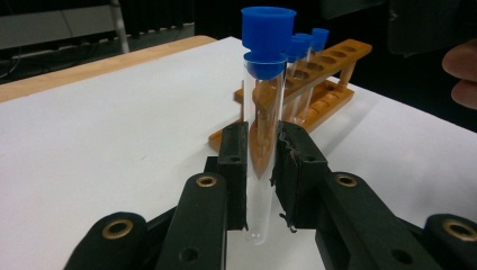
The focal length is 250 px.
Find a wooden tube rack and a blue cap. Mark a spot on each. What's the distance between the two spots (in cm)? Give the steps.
Wooden tube rack: pixel (314, 84), depth ≈ 24.8 cm
Blue cap: pixel (268, 30), depth ≈ 6.2 cm
Gap across the image ≈ 7.4 cm
Depth gap = 24.8 - 6.2 = 18.6 cm
Total distance = √(gap across the image² + depth gap²) = √(7.4² + 18.6²) = 20.0 cm
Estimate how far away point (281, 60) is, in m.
0.068
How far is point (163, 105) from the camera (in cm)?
33.6
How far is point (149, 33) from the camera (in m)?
2.240
